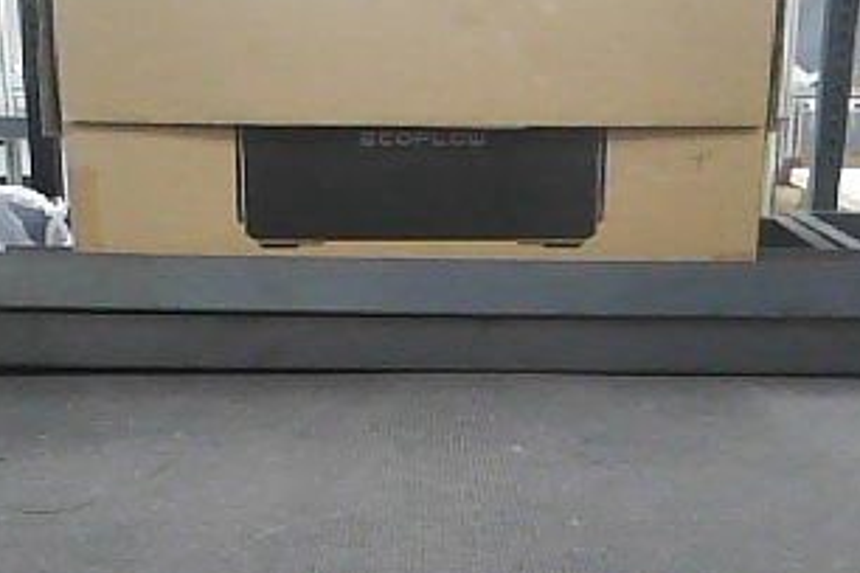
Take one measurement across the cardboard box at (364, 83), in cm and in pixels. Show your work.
Real size ~ 45.6 cm
Endpoints: (59, 82), (767, 86)
Size in the image = sqrt((767 - 59)**2 + (86 - 82)**2) = 708 px
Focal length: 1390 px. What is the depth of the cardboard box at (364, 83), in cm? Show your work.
Distance = focal length * real size / size in the image = 1390 * 45.6 / 708 = 89.5 cm
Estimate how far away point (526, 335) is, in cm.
91.2
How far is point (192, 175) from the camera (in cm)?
89.6
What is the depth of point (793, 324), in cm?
90.8
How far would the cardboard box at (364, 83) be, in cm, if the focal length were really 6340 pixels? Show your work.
Distance = focal length * real size / size in the image = 6340 * 45.6 / 708 = 408.3 cm
